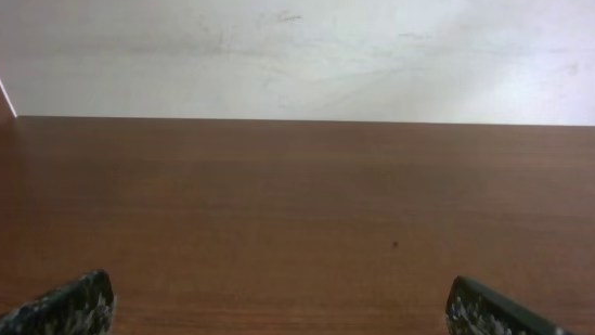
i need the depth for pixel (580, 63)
About 561 mm.
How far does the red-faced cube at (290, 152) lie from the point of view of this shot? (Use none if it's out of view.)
none
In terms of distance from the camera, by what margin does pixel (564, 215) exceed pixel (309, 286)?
About 89 mm.
